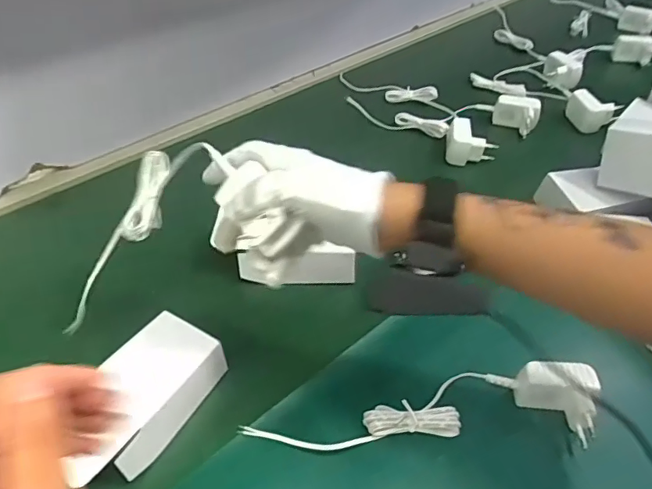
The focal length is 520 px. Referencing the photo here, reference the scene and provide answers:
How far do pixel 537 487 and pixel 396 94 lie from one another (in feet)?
1.911

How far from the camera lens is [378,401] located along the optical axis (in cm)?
42.9

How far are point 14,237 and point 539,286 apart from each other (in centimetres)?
66.1

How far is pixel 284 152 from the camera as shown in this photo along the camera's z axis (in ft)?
1.216

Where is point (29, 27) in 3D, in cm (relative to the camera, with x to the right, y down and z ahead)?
(-31.7, -23.2, 56.0)

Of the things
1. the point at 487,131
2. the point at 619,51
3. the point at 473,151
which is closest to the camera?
the point at 473,151

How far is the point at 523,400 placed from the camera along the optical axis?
1.421 feet

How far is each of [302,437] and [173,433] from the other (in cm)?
10.1

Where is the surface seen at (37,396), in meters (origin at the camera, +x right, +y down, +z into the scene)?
(-0.104, 0.055, 0.189)

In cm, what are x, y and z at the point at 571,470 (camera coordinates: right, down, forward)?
(19.0, 17.4, 40.4)

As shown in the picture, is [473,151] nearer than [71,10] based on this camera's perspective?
No

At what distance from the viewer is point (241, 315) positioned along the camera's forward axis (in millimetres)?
563

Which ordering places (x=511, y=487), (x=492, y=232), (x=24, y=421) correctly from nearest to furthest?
(x=24, y=421), (x=492, y=232), (x=511, y=487)

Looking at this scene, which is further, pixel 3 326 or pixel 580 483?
pixel 3 326

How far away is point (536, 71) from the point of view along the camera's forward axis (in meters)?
0.853

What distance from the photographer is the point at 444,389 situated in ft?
1.426

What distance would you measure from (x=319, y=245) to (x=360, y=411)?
143 mm

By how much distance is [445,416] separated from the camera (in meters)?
0.416

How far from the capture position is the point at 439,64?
3.015 feet

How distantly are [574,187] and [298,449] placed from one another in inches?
16.67

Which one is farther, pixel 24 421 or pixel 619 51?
pixel 619 51

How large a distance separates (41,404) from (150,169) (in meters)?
0.269

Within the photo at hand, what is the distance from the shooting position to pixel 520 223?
0.307 metres
